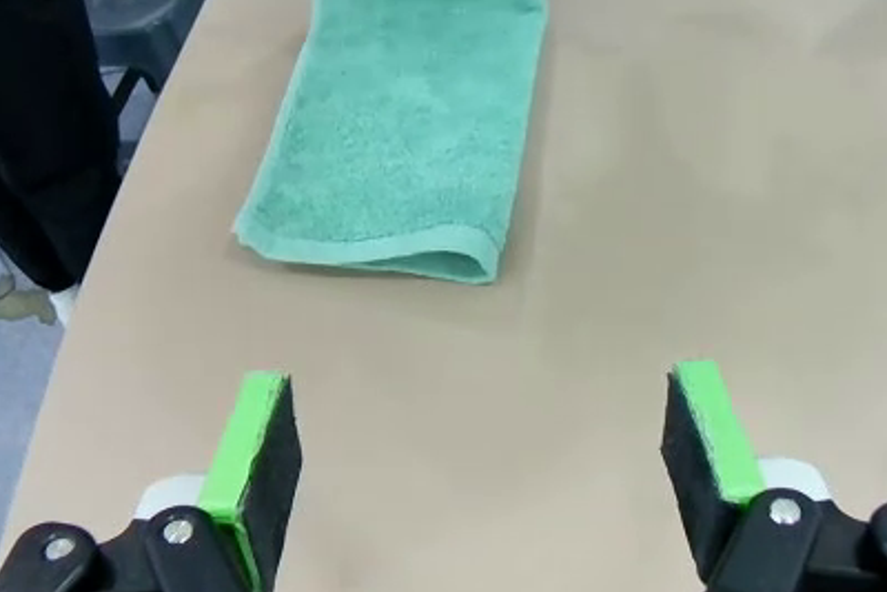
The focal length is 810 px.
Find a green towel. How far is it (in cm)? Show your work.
Pixel: (417, 78)
Edge pixels: (304, 43), (535, 77)
Size in pixels = √((535 - 304)² + (77 - 43)²) = 233 px
True size ≈ 17.2 cm
Depth = focal length · true size / size in pixels = 810 · 17.2 / 233 = 59.8 cm
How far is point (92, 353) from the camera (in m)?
0.441
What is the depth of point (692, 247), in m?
0.460
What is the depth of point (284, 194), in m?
0.491
